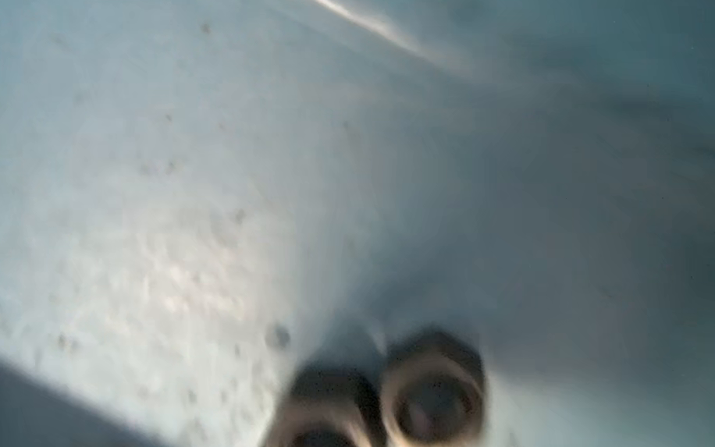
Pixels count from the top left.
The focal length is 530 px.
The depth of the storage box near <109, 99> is 10.4 centimeters.
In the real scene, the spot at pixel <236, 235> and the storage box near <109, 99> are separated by 3.5 centimeters, point to point.
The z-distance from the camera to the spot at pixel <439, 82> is 9.8 centimeters.
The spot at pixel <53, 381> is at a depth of 12.2 centimeters.
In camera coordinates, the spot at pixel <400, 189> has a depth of 10.3 centimeters.
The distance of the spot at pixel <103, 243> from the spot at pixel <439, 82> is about 7.6 centimeters.
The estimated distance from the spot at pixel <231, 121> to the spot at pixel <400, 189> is 3.5 centimeters.
